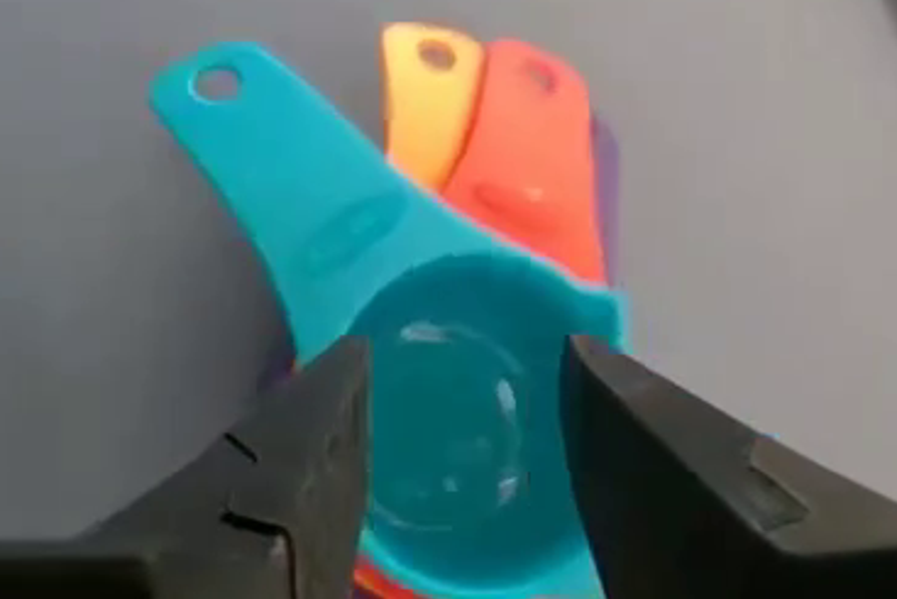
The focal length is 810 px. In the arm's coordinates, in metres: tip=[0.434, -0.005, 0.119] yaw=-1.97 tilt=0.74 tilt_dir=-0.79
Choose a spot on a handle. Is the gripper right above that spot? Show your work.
Handle: pixel (345, 226)
Going straight down, the gripper lands at: (310, 442)
Error right in the picture: about -0.009 m, after correcting for the viewing angle (in raw pixels, the point is right of the landing spot)
Error up in the picture: about 0.035 m
Picture right, in the arm's axes = (cos(yaw), sin(yaw)) = (cos(-1.97), sin(-1.97)) = (-0.389, -0.921)
Picture up, in the arm's axes = (-sin(yaw), cos(yaw)) = (0.921, -0.389)
Move = error right * picture right + error up * picture up = -0.009 * (-0.389, -0.921) + 0.035 * (0.921, -0.389) = (0.036, -0.005) m
Goal = tip + move = (0.434, -0.005) + (0.036, -0.005) = (0.470, -0.010) m
Distance to move = sqrt(0.036^2 + (-0.005)^2) = 0.036 m
Lined up (within 0.02 m)? 0.036 >= 0.02, so no
